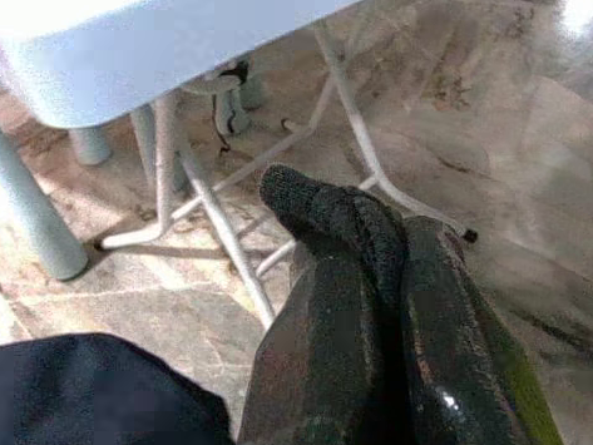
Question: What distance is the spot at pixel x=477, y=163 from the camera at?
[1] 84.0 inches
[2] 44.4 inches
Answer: [2]

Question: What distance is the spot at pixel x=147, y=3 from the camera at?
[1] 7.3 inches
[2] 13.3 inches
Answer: [1]

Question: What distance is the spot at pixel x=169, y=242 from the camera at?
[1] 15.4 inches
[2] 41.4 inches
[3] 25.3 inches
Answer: [2]

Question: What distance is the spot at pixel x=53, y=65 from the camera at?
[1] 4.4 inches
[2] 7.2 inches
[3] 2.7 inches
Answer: [2]

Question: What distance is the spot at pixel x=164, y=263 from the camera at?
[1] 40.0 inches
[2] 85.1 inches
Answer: [1]

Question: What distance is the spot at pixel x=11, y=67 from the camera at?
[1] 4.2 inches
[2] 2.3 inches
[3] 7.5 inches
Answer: [3]

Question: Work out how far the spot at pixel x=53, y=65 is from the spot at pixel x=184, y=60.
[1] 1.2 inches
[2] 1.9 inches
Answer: [2]

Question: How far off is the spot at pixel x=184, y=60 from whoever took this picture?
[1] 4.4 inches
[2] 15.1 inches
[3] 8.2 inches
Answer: [3]

